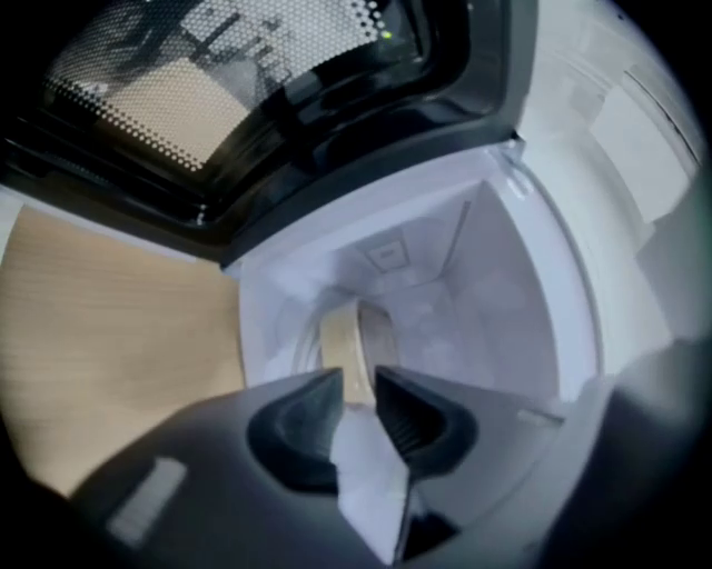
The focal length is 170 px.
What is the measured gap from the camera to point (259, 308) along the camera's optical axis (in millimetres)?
121

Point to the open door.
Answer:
(278, 100)

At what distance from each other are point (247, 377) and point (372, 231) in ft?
0.49

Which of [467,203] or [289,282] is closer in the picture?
[467,203]

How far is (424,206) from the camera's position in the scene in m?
0.09

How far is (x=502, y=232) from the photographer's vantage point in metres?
0.08

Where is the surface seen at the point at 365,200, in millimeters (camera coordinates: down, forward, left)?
(-50, 93, -4)

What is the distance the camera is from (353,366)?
138 millimetres

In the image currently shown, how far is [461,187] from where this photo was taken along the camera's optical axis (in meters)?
0.08

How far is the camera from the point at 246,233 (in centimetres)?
10.1

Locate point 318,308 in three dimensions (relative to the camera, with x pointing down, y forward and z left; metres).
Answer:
(0.026, 0.180, 0.043)

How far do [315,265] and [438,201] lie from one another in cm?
10.7

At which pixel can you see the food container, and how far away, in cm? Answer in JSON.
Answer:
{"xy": [346, 339], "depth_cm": 14.7}

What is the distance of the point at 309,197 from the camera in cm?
8.8

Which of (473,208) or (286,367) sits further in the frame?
(286,367)

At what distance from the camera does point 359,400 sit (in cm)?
13.2

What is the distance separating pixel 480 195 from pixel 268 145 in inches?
4.61

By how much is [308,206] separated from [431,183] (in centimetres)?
7.3
